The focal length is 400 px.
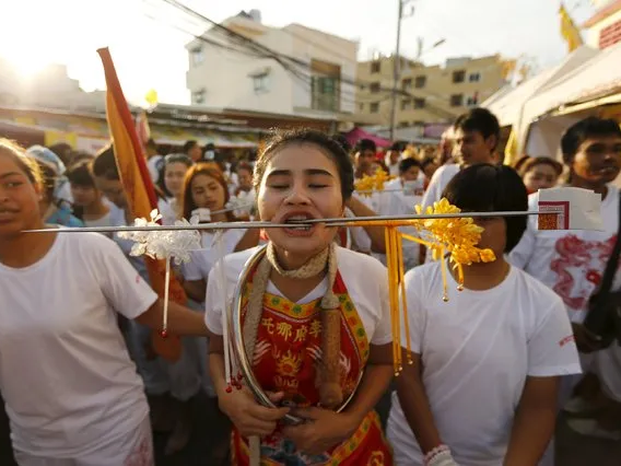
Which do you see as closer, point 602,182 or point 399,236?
point 399,236

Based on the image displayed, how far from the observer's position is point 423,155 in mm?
10577

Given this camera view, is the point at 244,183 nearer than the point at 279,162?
No

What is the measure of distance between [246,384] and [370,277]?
558 mm

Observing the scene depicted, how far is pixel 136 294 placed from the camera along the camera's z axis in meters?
1.65

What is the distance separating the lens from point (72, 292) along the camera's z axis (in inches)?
60.8

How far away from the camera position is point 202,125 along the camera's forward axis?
16.1 m

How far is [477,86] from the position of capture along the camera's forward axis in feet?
130

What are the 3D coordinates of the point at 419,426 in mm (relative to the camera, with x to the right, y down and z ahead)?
(406, 721, 1498)

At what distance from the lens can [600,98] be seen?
4.44 m

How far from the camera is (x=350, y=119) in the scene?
83.5ft

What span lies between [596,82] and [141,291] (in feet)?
17.7

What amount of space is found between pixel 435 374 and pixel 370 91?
4506 cm

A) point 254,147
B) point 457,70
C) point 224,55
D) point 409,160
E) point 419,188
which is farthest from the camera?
point 457,70

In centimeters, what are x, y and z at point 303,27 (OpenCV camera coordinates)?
(-46, -1307, 2548)

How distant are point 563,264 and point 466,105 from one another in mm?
41839

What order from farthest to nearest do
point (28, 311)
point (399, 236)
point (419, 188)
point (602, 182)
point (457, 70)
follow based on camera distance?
1. point (457, 70)
2. point (419, 188)
3. point (602, 182)
4. point (28, 311)
5. point (399, 236)

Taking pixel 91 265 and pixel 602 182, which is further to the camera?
pixel 602 182

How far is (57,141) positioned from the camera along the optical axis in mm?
7049

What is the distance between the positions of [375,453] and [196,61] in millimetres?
33281

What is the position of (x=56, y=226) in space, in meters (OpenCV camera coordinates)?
(-1.13, -0.03, 1.75)

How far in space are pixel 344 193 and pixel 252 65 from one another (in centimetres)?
2882

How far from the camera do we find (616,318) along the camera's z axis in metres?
2.40
